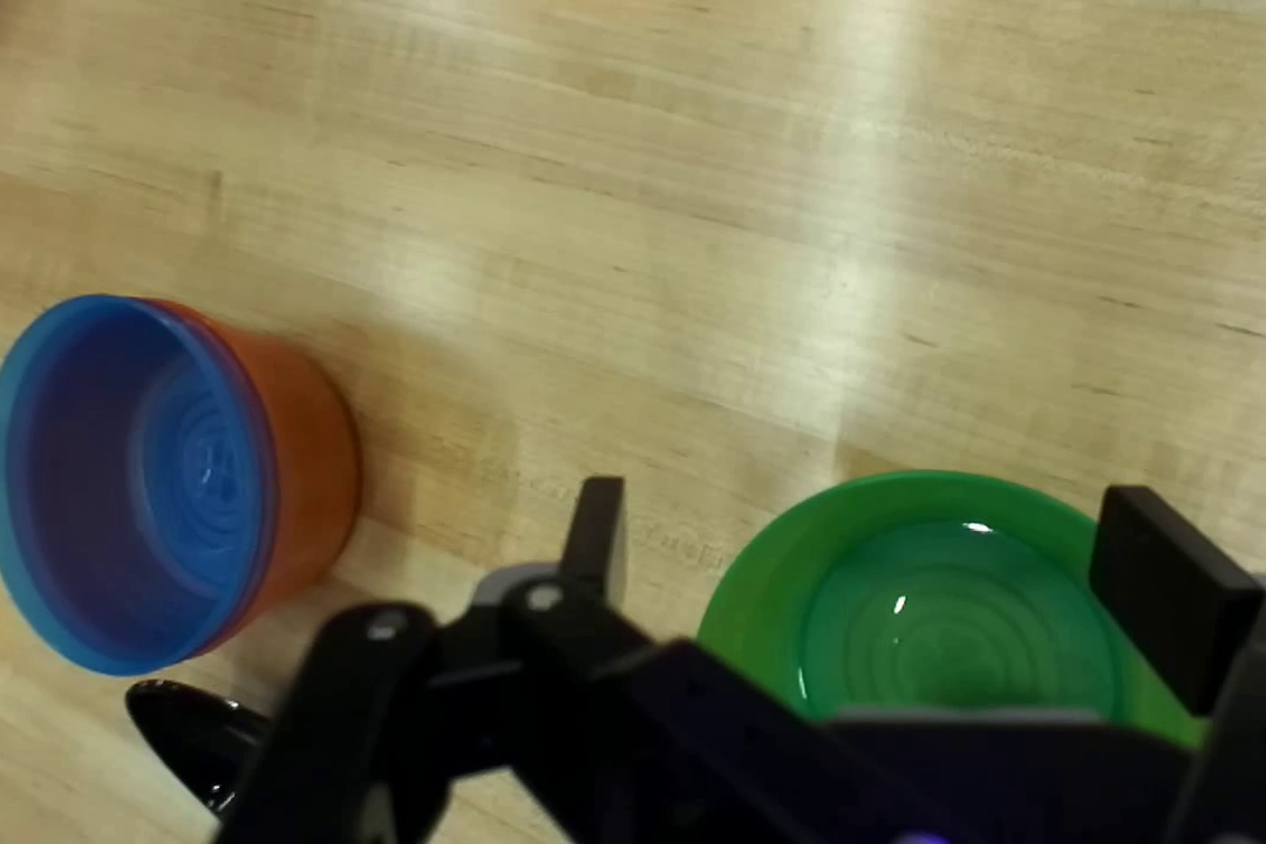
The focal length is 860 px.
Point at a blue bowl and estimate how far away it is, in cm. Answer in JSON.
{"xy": [133, 482], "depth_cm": 31.8}
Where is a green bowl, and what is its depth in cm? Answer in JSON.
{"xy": [906, 499], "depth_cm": 21.4}
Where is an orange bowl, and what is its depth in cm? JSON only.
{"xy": [307, 482], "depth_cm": 27.3}
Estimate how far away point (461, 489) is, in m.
0.295
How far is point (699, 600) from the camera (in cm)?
26.6
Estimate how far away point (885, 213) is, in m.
0.242
